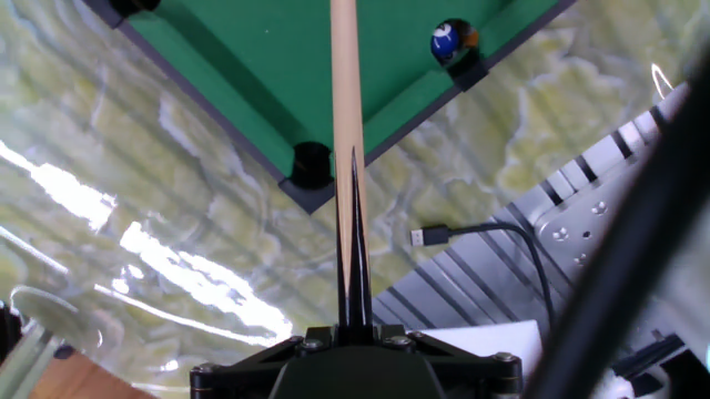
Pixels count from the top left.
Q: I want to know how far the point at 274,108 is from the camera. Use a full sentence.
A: The range from the camera to the point at 274,108 is 39.0 cm.
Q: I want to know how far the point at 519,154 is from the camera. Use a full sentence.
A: The range from the camera to the point at 519,154 is 48.7 cm.
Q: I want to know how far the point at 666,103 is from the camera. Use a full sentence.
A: The range from the camera to the point at 666,103 is 47.2 cm.
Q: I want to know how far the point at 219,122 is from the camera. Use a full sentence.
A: The range from the camera to the point at 219,122 is 37.8 cm.
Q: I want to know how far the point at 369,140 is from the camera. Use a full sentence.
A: The range from the camera to the point at 369,140 is 39.3 cm.
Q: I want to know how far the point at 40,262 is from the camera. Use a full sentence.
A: The range from the camera to the point at 40,262 is 50.8 cm.
